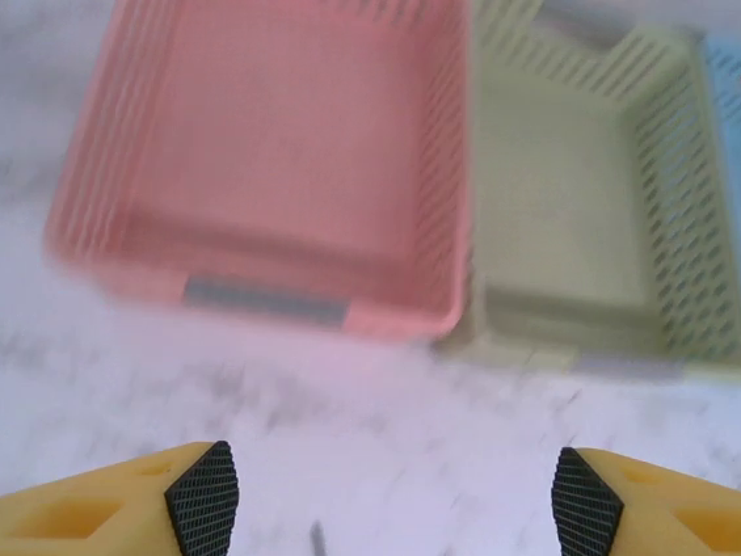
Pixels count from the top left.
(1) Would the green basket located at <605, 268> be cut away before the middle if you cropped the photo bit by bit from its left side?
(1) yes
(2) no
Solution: (2) no
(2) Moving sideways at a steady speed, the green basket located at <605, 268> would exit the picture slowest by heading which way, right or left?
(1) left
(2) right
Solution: (1) left
